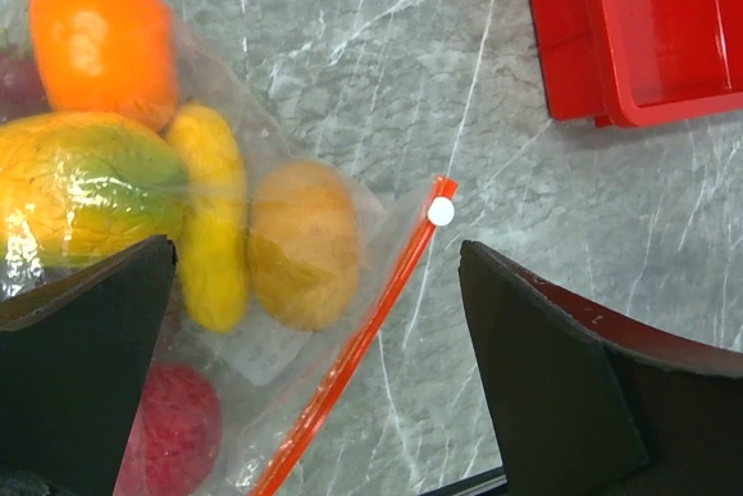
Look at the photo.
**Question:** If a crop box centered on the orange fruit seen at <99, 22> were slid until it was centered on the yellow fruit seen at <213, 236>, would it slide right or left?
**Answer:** Right.

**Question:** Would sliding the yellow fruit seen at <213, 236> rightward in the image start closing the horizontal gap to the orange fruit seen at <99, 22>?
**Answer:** No.

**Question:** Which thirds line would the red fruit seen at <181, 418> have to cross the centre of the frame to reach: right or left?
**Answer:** Right.

